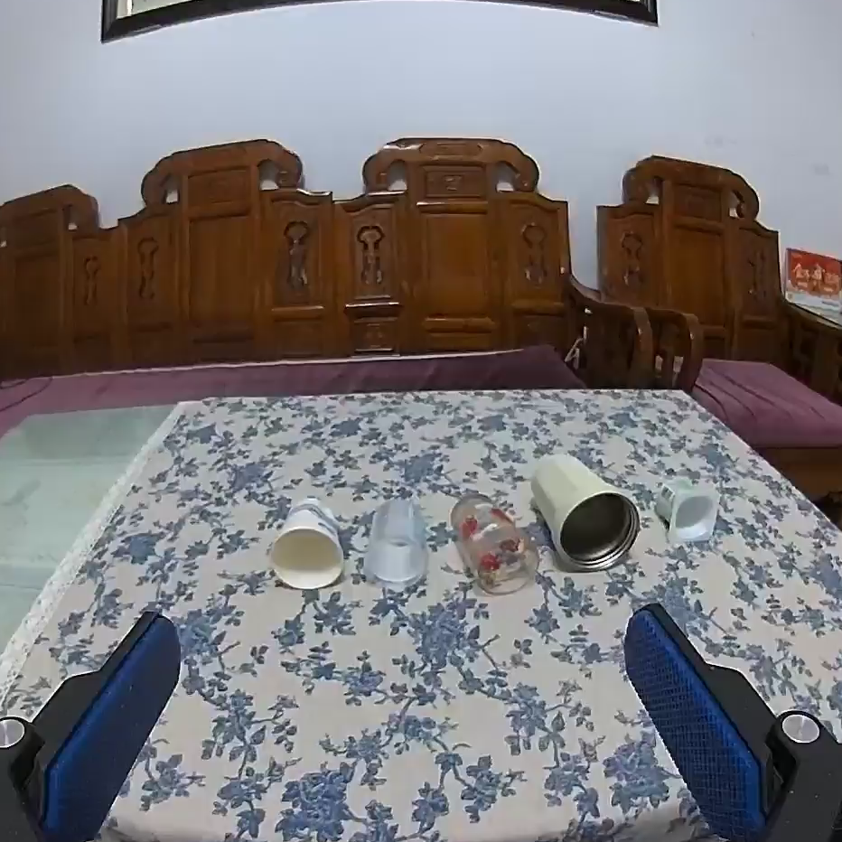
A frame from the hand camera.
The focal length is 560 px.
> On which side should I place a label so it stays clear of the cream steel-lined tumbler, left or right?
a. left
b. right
a. left
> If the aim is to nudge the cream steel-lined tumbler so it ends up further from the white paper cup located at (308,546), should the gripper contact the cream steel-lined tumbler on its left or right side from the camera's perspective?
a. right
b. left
b. left
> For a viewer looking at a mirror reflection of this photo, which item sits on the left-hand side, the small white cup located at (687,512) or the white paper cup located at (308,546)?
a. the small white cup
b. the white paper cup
a. the small white cup
